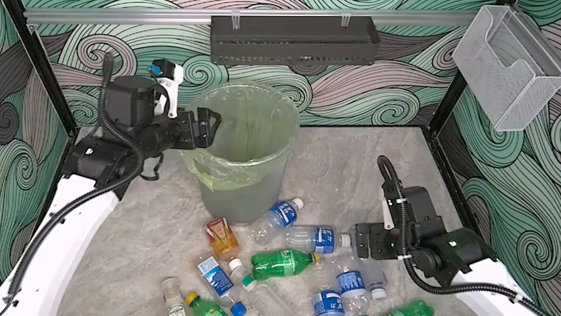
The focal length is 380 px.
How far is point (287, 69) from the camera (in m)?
1.12
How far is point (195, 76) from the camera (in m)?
1.14
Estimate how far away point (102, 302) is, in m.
0.88
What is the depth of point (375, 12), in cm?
96.9
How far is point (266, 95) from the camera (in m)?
0.93
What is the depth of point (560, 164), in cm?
80.3
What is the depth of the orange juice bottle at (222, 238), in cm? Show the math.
Actual span: about 11.4 cm
Edges: (211, 218), (234, 259)
Span in pixels = sqrt((234 - 211)^2 + (259 - 218)^2) = 47 px
Distance from the camera = focal length * actual span / span in pixels = 380 * 11.4 / 47 = 92.2 cm
